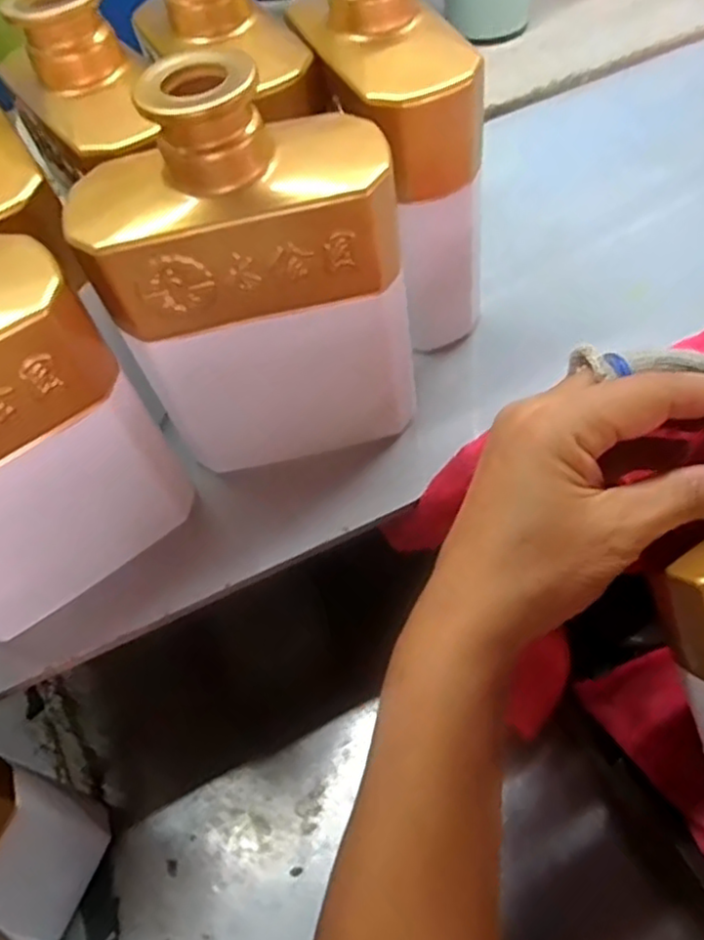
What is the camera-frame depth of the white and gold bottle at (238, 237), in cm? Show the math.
Edge pixels: (230, 51), (230, 473)
Physical size parallel to the image plane ≈ 16.5 cm
Size in the image = 473 − 51 = 422 px
Focal length ≈ 680 px
Depth = focal length × physical size / size in the image = 680 × 16.5 / 422 = 26.6 cm
